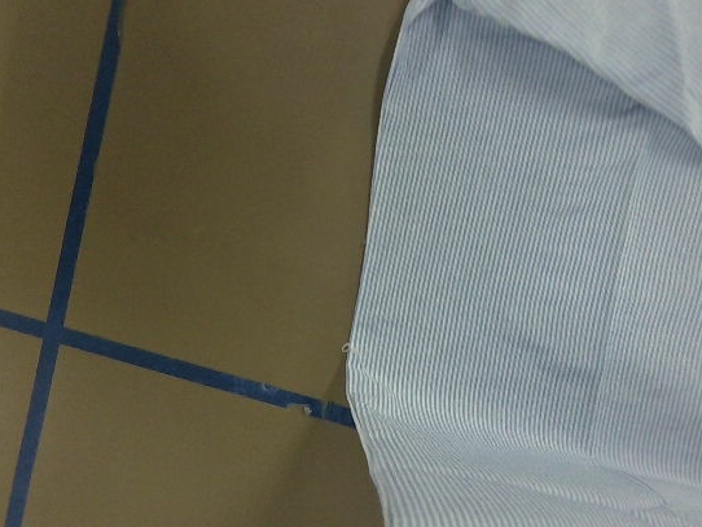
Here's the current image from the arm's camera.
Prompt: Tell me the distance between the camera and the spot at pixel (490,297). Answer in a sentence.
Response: By my estimate, the spot at pixel (490,297) is 31.4 cm from the camera.

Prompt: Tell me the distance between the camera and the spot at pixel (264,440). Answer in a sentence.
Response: By my estimate, the spot at pixel (264,440) is 33.2 cm from the camera.

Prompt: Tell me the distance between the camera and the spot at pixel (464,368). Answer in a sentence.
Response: By my estimate, the spot at pixel (464,368) is 31.8 cm from the camera.

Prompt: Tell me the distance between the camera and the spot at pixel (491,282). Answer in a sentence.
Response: By my estimate, the spot at pixel (491,282) is 31.3 cm from the camera.

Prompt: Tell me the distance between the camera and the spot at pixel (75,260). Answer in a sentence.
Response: By my estimate, the spot at pixel (75,260) is 33.1 cm from the camera.

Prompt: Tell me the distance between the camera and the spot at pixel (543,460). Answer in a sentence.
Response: By my estimate, the spot at pixel (543,460) is 31.3 cm from the camera.

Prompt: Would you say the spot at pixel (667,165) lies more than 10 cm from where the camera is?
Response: yes

